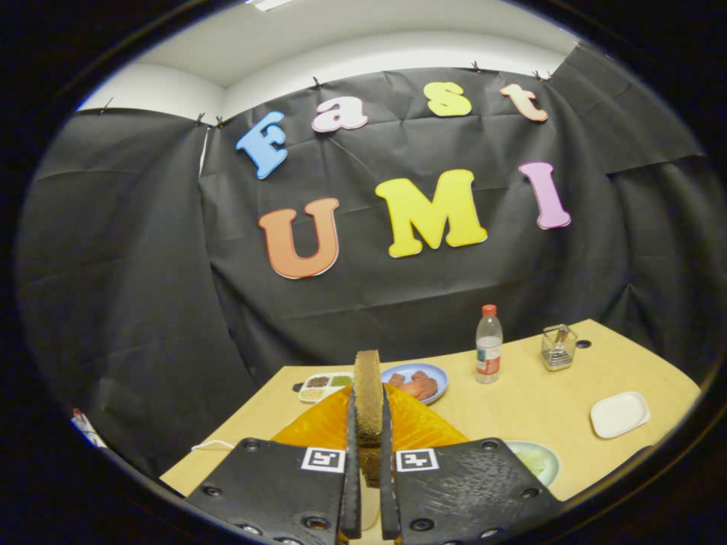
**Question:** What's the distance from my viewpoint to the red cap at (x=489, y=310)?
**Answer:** About 48.7 cm.

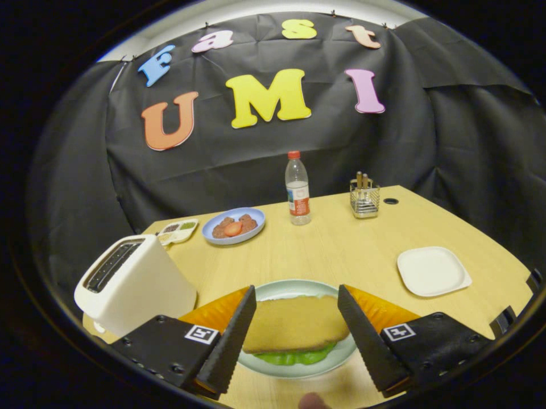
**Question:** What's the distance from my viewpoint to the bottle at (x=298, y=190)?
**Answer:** About 49.7 cm.

